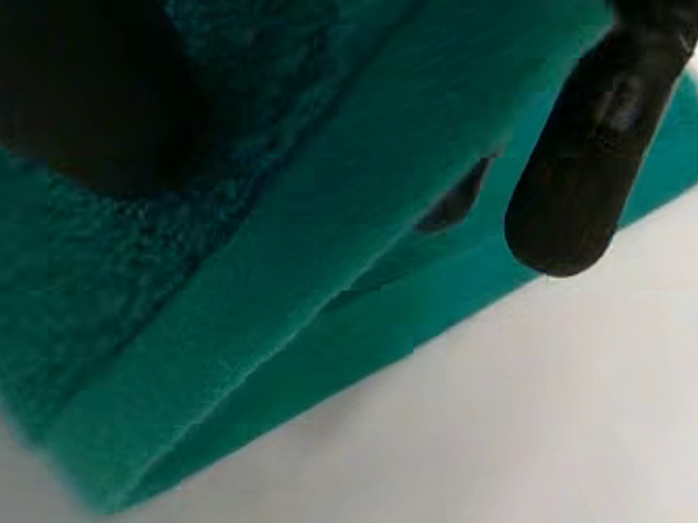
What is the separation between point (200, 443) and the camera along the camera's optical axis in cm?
18.8

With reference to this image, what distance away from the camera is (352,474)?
0.671ft

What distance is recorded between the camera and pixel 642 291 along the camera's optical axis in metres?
0.28

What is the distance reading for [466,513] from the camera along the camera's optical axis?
217mm

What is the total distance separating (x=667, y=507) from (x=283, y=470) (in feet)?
0.42

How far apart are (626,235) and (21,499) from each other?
0.20m

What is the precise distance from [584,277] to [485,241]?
40mm

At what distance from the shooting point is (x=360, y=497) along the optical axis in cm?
20.4

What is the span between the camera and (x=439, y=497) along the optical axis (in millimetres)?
215

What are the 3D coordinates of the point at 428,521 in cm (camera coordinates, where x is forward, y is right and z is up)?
(21.1, 2.0, -6.6)

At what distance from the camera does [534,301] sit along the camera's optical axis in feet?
0.82

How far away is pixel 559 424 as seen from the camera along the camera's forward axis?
241 mm

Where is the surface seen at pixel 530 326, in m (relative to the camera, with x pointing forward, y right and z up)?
(0.247, 0.054, -0.019)

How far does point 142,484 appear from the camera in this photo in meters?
0.18

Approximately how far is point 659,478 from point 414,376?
0.296 feet

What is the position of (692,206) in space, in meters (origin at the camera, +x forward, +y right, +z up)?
(0.301, 0.124, 0.020)

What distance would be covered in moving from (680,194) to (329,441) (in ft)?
0.56
